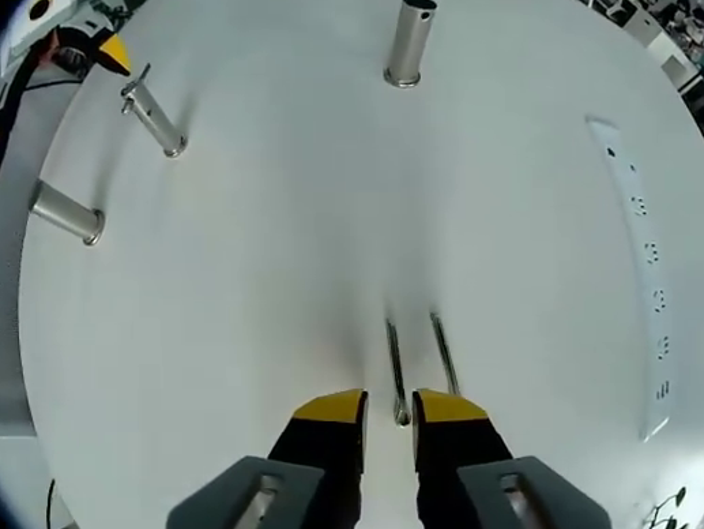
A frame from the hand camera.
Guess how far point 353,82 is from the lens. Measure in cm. 16.5 cm
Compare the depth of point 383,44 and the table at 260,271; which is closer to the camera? the table at 260,271
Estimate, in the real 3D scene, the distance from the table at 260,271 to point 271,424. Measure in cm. 7.5 cm
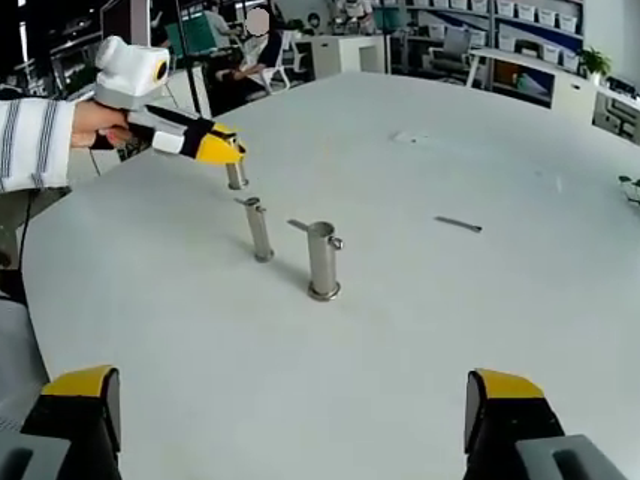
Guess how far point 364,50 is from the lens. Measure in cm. 347.1 cm
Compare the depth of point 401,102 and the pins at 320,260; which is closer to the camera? the pins at 320,260
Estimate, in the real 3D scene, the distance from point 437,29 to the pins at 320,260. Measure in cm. 575.8 cm
